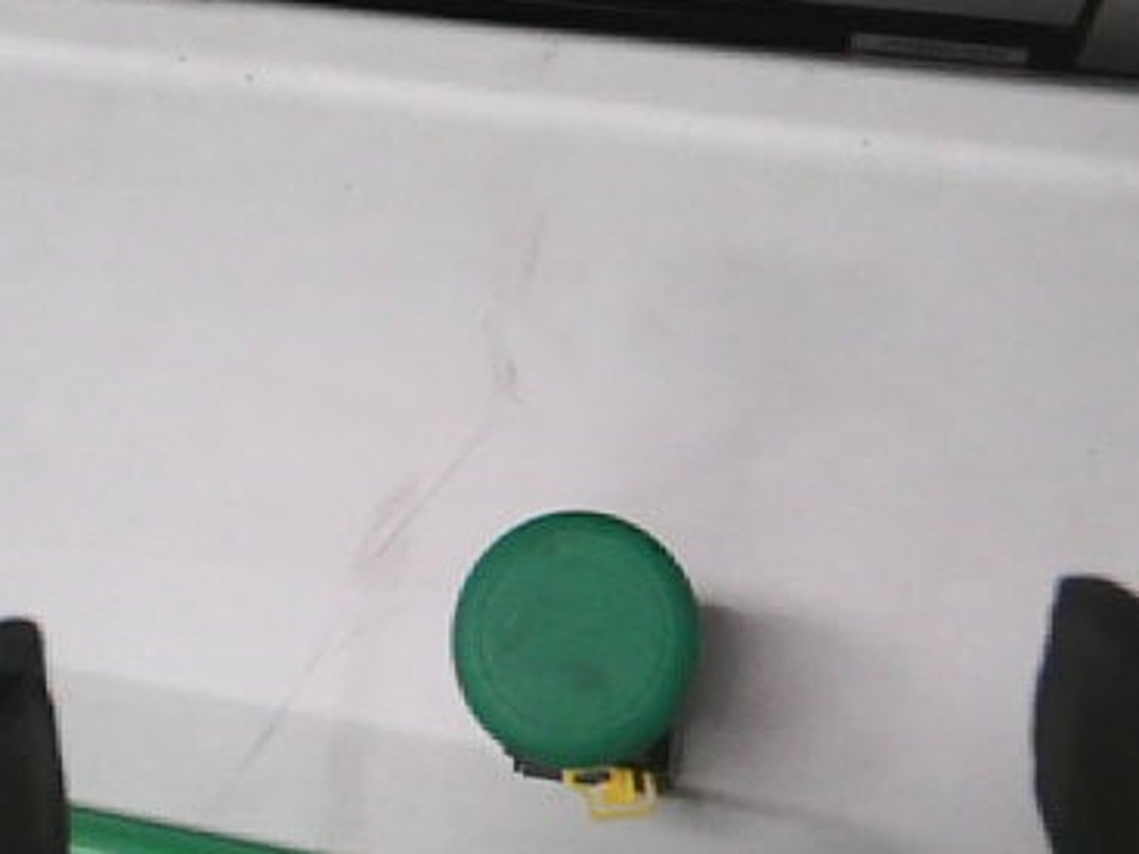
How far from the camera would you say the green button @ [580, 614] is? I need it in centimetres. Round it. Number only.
23
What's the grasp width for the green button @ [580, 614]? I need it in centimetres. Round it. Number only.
4
